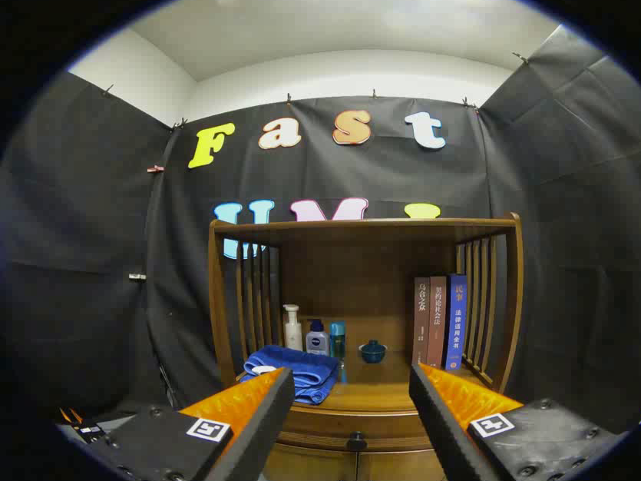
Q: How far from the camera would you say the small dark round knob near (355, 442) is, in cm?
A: Roughly 31.5 centimetres from the viewpoint.
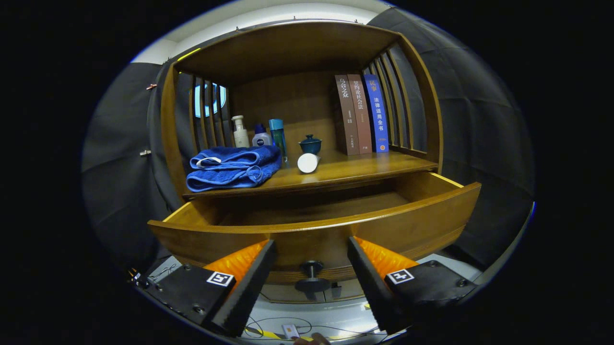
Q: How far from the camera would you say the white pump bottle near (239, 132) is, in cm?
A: Roughly 42.0 centimetres from the viewpoint.
